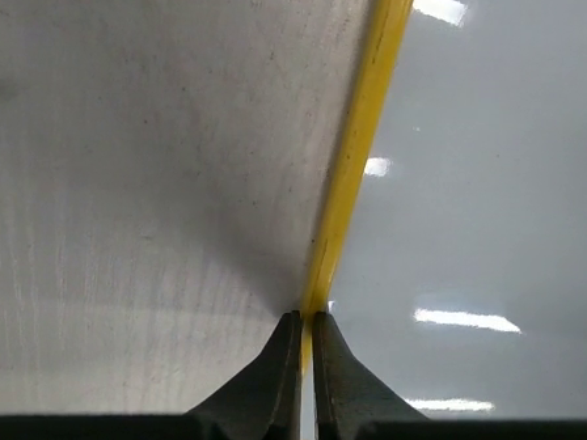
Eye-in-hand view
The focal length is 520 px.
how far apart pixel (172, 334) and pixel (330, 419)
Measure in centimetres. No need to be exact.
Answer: Estimated: 9 cm.
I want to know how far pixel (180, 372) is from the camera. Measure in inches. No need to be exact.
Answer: It's 6 in away.
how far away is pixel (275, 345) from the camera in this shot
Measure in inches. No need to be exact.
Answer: I'd say 4 in.
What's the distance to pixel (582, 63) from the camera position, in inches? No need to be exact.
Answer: Roughly 5 in from the viewpoint.
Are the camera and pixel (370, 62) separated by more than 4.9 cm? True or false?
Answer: True.
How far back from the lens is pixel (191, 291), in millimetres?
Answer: Depth: 140 mm.
